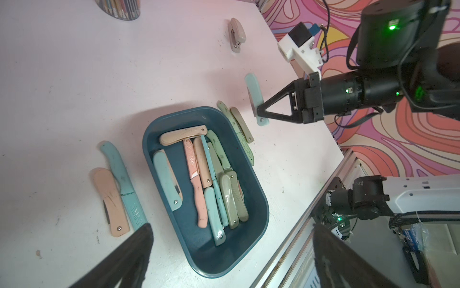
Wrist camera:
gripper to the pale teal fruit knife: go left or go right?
right

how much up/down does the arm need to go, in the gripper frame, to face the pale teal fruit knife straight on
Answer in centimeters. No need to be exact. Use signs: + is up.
3

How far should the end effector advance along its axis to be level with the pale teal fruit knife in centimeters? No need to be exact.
24

